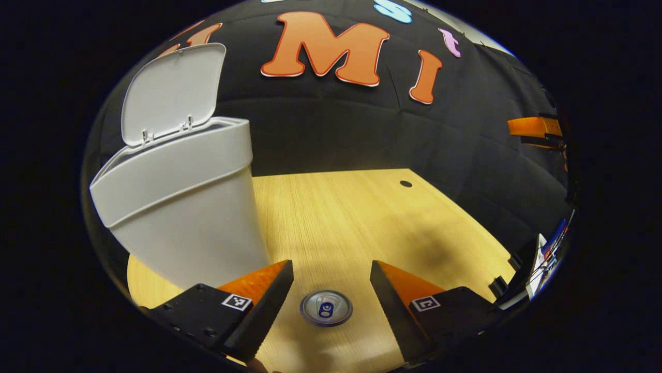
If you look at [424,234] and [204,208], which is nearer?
[204,208]

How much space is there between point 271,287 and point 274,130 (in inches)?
17.97

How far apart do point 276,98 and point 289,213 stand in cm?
35.6

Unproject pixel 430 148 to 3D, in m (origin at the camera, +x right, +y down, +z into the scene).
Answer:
(0.472, -0.225, 0.664)

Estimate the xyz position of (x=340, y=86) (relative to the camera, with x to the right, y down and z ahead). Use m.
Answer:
(0.026, -0.345, 0.398)

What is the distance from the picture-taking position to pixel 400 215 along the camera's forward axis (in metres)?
0.444

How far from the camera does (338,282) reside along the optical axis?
0.870ft

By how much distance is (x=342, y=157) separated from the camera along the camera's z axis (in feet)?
1.887

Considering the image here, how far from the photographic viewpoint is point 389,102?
47.2 centimetres

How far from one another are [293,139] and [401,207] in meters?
0.407

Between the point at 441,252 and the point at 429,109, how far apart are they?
60.9 cm

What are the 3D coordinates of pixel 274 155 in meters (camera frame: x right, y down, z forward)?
(-0.178, -0.128, 0.493)

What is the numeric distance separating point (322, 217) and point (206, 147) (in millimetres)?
346

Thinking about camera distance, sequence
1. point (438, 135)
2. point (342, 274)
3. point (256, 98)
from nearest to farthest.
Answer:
point (342, 274), point (256, 98), point (438, 135)

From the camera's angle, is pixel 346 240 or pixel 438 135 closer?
pixel 346 240

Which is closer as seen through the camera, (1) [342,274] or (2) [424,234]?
(1) [342,274]

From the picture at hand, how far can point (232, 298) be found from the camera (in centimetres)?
6.5

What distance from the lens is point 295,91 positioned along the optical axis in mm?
373

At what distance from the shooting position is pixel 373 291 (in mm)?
247

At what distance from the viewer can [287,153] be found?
50.2 centimetres

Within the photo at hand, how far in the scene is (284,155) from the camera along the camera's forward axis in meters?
0.505

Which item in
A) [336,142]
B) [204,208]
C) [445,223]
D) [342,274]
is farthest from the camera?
[336,142]

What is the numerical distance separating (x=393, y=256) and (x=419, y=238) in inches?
4.12
